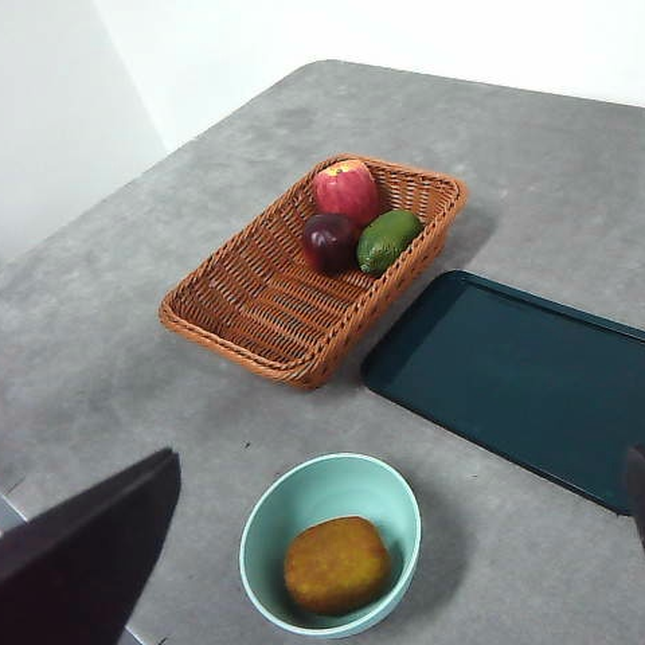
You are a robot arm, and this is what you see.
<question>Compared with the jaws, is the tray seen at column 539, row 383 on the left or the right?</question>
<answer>Right, I think.</answer>
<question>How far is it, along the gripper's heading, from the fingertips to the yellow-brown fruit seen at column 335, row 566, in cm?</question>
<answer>Approximately 20.4 centimetres.</answer>
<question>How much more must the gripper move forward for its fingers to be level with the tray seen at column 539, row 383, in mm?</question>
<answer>The tray seen at column 539, row 383 is 350 millimetres ahead.</answer>
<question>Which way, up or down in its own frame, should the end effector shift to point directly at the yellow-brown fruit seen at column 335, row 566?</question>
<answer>Go down.</answer>
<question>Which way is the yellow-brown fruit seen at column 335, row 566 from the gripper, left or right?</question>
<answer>Left, as far as I can tell.</answer>
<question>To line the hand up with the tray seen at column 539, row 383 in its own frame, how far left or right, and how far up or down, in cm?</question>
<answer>Shift 11.5 centimetres right and 16.1 centimetres down.</answer>
